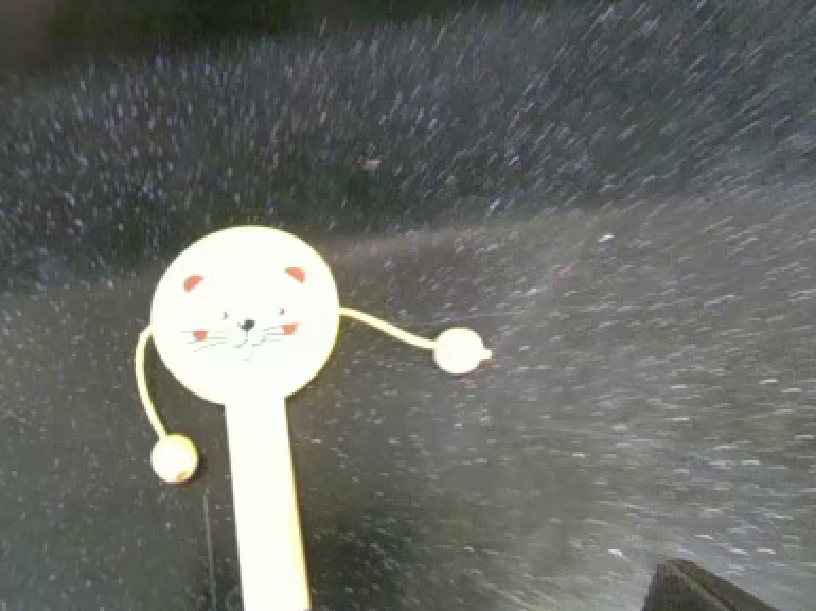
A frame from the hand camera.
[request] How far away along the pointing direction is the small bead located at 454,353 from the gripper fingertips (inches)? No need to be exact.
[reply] 3 in
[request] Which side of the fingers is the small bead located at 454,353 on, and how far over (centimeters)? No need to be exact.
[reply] Right by 3 cm
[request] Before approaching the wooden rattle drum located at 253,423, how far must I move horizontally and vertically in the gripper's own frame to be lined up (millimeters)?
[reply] Left by 17 mm and down by 25 mm
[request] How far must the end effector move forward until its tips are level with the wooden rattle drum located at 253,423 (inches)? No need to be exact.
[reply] 3 in
